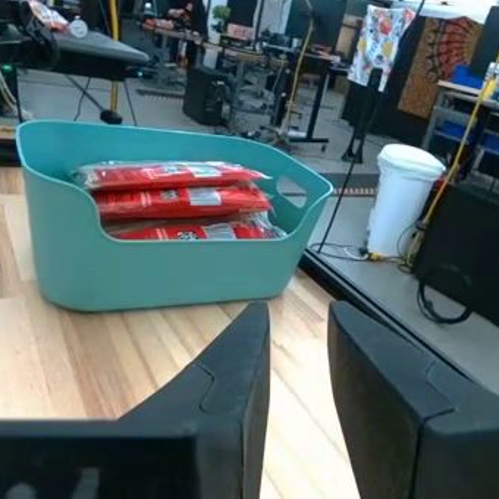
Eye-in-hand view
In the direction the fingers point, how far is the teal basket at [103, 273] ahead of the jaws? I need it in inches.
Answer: Looks like 9.5 in.
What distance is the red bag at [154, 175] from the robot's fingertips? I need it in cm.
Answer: Approximately 34.9 cm.
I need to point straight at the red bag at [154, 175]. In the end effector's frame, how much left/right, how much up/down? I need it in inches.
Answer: The sideways and vertical offset from the gripper's axis to the red bag at [154, 175] is 4.2 in to the left and 1.7 in down.
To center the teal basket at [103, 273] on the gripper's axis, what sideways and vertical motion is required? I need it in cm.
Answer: Move 13.2 cm to the left and 10.2 cm down.
